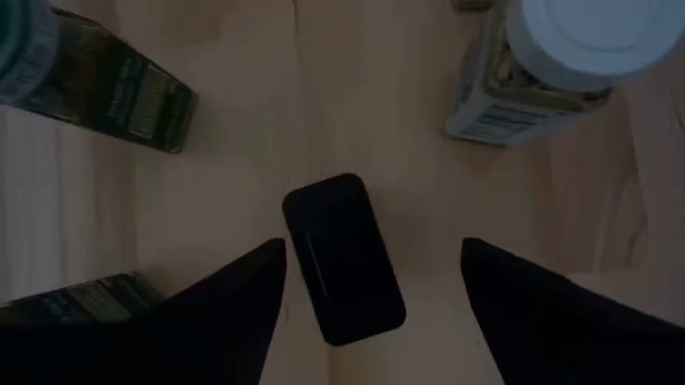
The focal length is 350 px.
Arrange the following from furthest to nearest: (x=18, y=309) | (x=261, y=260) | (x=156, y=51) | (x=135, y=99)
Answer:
(x=156, y=51) > (x=135, y=99) > (x=18, y=309) > (x=261, y=260)

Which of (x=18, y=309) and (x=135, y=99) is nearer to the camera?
(x=18, y=309)

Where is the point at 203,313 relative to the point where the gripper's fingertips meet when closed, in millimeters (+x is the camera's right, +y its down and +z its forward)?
(-35, 2, -49)

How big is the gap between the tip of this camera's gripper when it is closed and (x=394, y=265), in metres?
0.094

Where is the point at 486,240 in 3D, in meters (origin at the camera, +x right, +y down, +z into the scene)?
(0.080, 0.025, 0.196)

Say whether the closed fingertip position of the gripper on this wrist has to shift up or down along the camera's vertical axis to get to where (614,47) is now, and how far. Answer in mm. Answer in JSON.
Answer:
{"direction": "up", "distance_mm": 59}

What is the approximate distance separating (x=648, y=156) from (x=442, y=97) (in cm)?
11.8

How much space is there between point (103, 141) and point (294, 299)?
0.157 metres

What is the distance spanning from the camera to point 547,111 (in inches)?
4.93

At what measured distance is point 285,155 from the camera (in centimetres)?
20.8

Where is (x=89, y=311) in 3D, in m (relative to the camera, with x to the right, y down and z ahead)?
(-0.118, 0.054, 0.158)

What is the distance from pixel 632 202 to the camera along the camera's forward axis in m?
0.191

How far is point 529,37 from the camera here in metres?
0.099

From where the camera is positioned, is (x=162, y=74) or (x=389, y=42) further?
(x=389, y=42)

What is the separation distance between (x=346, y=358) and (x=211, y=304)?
0.156 meters

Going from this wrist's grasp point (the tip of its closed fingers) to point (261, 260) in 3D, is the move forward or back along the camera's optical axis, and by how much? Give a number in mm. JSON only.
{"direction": "back", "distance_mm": 24}

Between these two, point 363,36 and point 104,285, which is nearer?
point 104,285

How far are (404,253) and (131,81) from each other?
162 millimetres

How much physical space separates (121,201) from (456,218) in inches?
8.04

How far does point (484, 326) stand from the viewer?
0.309ft

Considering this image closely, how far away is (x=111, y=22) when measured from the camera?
0.728 ft

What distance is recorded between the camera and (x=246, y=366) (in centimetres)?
7.5

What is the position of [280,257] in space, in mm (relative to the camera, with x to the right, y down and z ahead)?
(-18, 17, 97)

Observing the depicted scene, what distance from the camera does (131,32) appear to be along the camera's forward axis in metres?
0.221

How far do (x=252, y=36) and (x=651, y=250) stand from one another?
0.262m

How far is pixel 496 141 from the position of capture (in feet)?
0.610

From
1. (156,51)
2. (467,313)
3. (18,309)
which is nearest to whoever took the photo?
(18,309)
